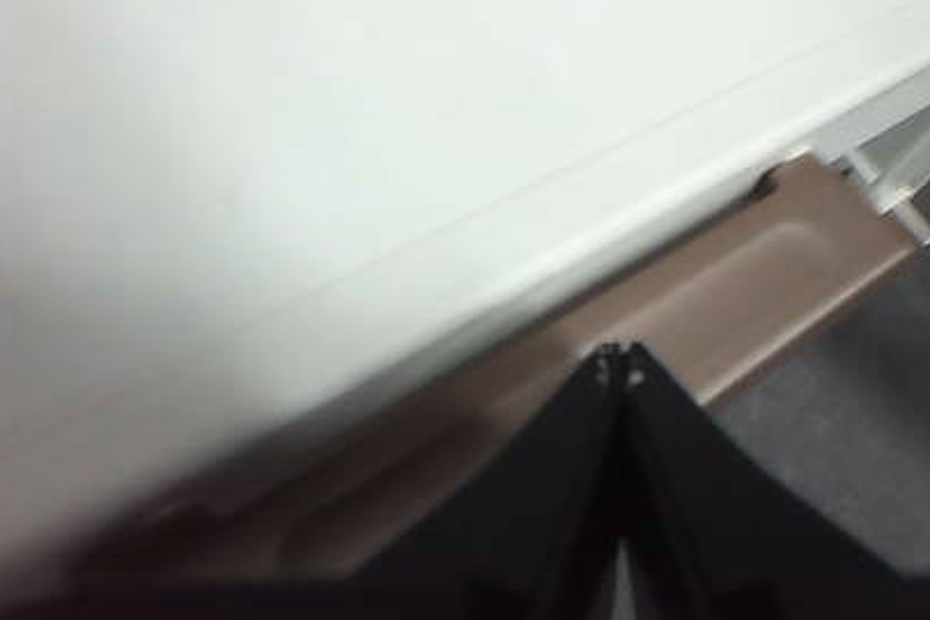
What forward distance along the gripper's axis separates the fingertips from the beige handle @ (x=752, y=297)?
1. 1.7 inches
2. 0.4 inches
3. 0.9 inches
-> 1.
what sideways move puts the gripper in line with the beige handle @ (x=752, y=297)?
1. right: 0.8 inches
2. left: 0.8 inches
-> 1.
